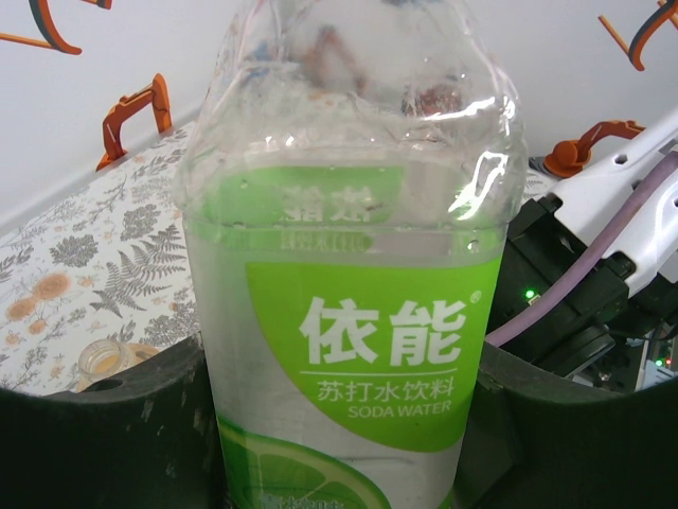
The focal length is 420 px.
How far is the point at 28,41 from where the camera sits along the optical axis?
1.744ft

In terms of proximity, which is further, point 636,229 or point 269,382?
point 636,229

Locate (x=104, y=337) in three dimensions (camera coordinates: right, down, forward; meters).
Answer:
(-0.272, 0.097, 0.486)

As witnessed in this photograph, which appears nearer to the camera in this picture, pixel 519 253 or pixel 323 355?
pixel 323 355

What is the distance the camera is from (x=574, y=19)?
2.008ft

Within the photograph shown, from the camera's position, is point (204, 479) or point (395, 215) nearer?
point (395, 215)

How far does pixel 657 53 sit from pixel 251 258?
758mm

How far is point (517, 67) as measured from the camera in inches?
27.49

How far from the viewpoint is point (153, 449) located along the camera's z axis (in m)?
0.062

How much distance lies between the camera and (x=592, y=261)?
19.7cm

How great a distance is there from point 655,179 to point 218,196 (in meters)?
0.218

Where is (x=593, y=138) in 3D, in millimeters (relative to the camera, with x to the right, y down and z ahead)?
(441, -199, 700)

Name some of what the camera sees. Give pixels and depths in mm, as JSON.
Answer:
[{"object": "upright green bottle", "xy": [350, 318], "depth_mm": 63}]

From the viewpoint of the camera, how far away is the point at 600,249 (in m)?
0.197

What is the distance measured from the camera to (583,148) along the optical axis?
2.365ft

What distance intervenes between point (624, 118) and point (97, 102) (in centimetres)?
83.5

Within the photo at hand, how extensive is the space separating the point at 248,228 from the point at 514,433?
0.175 feet

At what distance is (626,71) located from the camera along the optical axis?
617mm
